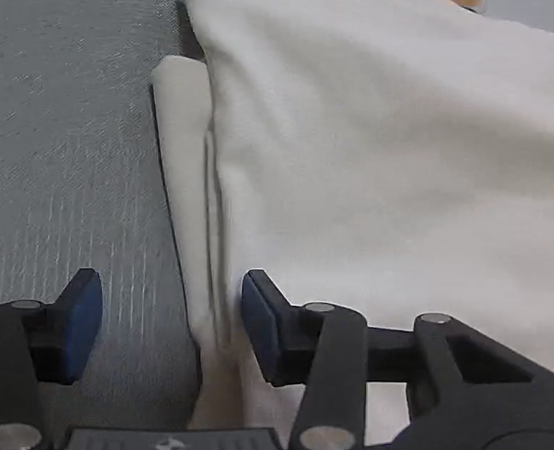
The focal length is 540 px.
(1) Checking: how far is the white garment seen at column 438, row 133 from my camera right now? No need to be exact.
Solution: 197 mm
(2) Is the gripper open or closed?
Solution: The gripper is open.
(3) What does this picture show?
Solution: A black gripper with blue pads on its fingers is positioned at the edge of a folded white cloth lying on a dark grey surface.
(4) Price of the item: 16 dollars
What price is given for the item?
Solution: 16 dollars
